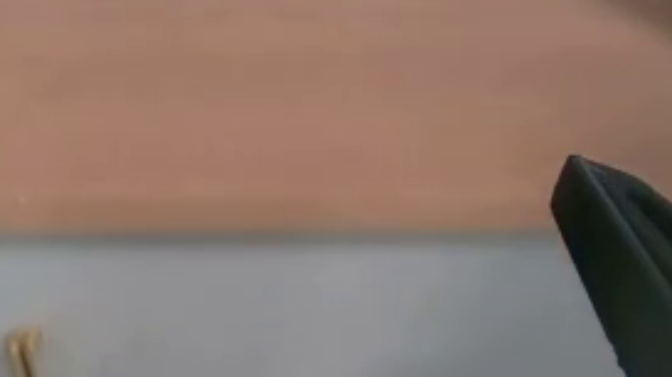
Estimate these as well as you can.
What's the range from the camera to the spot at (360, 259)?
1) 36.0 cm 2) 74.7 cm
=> 1) 36.0 cm
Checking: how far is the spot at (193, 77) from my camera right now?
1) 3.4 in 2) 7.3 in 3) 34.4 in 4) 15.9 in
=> 4) 15.9 in
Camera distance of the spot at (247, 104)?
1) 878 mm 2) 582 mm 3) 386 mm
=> 3) 386 mm
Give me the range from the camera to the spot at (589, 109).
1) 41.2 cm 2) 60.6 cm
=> 1) 41.2 cm
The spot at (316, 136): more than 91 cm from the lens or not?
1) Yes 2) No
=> 2) No
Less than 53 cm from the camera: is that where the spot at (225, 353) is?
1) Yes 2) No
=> 1) Yes
